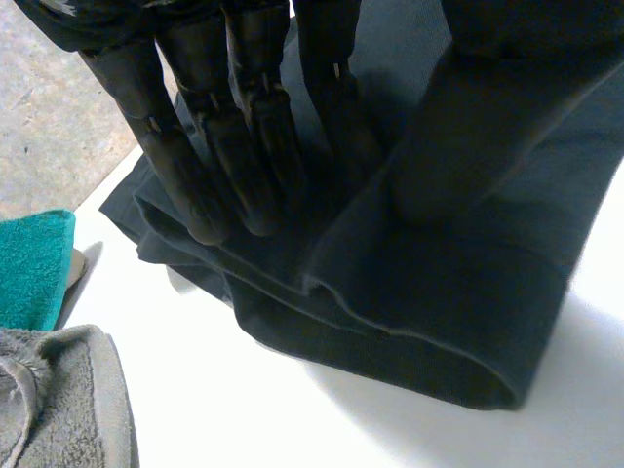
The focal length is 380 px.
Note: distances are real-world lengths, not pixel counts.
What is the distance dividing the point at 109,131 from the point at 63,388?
0.48 meters

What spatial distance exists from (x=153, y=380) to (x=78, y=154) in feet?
1.66

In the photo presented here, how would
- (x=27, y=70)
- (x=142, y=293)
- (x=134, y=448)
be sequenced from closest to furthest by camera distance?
(x=134, y=448) → (x=142, y=293) → (x=27, y=70)

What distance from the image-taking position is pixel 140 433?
0.17 m

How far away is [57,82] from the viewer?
535 mm

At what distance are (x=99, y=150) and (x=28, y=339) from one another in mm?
427

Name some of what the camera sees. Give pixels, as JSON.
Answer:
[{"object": "dark navy cloth", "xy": [439, 312]}]

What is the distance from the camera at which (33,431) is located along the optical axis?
202 mm

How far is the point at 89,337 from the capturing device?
0.24m

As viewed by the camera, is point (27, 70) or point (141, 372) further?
point (27, 70)

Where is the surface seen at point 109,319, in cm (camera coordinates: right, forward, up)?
(-13.6, 25.4, -5.5)

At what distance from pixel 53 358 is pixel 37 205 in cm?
42.2

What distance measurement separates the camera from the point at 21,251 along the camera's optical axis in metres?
0.29

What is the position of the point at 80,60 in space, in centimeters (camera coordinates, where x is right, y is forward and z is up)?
(-33.4, 54.5, 25.4)

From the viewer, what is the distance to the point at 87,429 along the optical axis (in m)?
0.18

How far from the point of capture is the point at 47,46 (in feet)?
1.71

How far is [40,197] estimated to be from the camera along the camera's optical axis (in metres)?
0.56

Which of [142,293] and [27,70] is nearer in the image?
[142,293]
